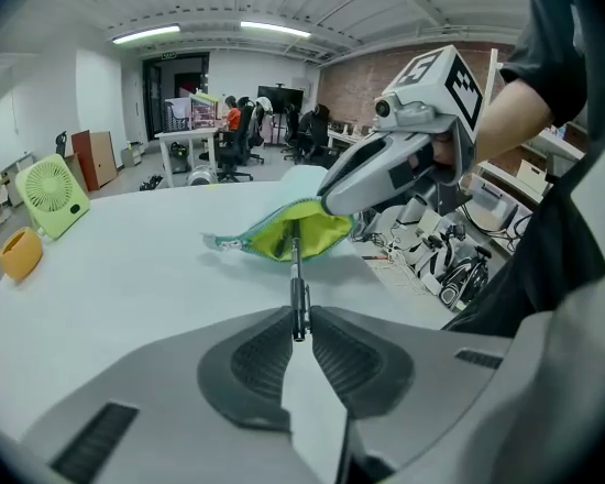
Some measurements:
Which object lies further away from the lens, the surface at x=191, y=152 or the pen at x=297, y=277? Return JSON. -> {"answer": "surface at x=191, y=152"}
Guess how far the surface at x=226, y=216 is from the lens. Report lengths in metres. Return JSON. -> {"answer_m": 0.267}
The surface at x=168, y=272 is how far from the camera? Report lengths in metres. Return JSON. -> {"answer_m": 0.166}
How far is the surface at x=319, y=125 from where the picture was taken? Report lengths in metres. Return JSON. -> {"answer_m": 1.832}
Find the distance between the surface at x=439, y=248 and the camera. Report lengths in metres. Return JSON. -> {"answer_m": 1.091}
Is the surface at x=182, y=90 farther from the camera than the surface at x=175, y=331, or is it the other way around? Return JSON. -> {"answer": "surface at x=182, y=90"}
